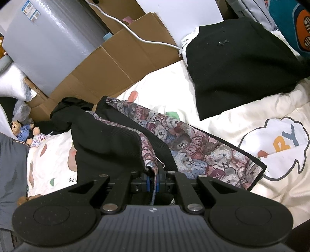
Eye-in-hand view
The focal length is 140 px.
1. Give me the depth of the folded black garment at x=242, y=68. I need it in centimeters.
I'd say 21.5 centimeters.
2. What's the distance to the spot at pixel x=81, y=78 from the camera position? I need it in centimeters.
It's 56.2 centimeters away.
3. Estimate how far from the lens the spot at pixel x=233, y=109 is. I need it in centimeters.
About 23.6 centimeters from the camera.
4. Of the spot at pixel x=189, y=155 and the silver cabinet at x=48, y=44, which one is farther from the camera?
It's the silver cabinet at x=48, y=44.
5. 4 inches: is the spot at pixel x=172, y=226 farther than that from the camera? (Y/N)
N
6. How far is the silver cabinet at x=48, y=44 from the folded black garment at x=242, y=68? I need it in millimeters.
About 762 millimeters apart.
